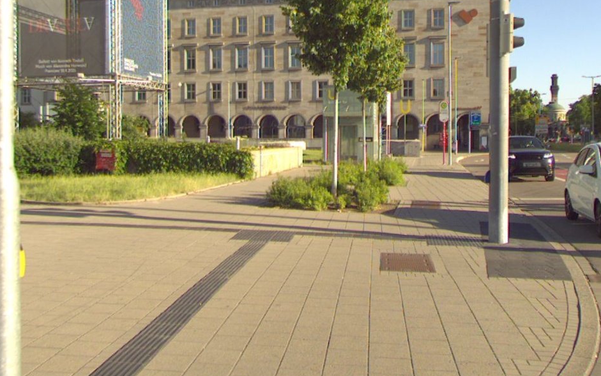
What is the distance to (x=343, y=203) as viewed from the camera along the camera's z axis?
13.0m

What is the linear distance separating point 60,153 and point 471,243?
1614 cm

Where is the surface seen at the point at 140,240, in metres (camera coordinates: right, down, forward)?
(-2.27, 0.72, 9.01)

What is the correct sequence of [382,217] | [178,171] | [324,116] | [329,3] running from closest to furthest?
[382,217] < [329,3] < [178,171] < [324,116]

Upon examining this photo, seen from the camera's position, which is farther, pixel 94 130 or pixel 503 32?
pixel 94 130

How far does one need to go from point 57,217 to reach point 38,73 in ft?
55.9

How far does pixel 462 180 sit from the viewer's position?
21912 mm

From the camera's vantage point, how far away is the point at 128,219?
36.1ft

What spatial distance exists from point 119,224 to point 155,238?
1.44 meters

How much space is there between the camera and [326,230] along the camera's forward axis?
10.1m

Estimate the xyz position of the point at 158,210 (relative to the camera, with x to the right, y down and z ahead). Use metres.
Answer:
(-2.72, 0.41, 12.16)

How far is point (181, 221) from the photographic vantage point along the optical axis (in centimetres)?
1081

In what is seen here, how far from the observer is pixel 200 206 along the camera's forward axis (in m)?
12.7

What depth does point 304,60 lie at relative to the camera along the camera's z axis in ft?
46.2

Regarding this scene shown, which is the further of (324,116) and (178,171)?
(324,116)

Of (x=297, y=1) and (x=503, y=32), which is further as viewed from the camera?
(x=297, y=1)

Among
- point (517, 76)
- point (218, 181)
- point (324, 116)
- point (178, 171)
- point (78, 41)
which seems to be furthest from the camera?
point (324, 116)

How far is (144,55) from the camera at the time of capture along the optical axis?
27.9 meters

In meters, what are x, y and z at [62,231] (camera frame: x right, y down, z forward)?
(-3.66, 0.63, 9.73)

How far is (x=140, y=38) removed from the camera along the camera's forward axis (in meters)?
27.5

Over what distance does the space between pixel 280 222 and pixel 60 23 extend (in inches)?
756

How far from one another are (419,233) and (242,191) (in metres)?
6.59

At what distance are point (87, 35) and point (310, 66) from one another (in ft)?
48.4
